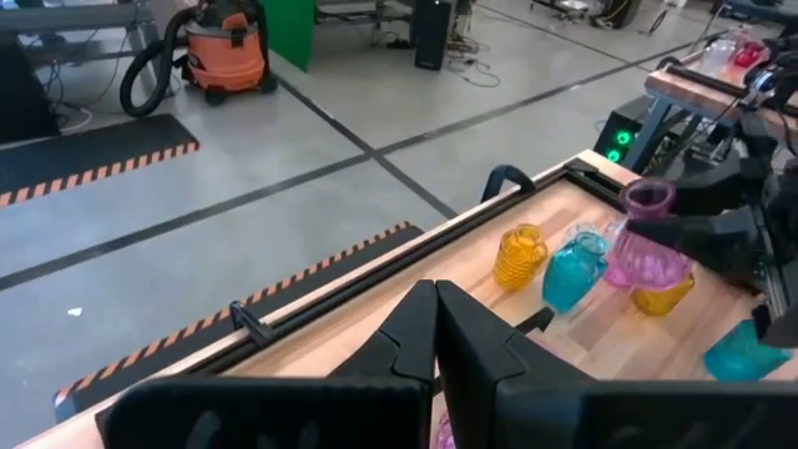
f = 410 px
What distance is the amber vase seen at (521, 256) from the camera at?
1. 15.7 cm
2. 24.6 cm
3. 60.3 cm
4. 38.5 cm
3.
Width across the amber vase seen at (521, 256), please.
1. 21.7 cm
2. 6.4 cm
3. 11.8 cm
2.
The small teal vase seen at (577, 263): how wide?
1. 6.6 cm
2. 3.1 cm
1.
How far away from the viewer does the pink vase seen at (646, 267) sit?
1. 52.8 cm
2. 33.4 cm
2.
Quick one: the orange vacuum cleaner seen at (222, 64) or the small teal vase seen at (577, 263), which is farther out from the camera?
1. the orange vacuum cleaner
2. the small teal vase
1.
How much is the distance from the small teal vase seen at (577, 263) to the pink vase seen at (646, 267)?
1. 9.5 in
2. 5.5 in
1.
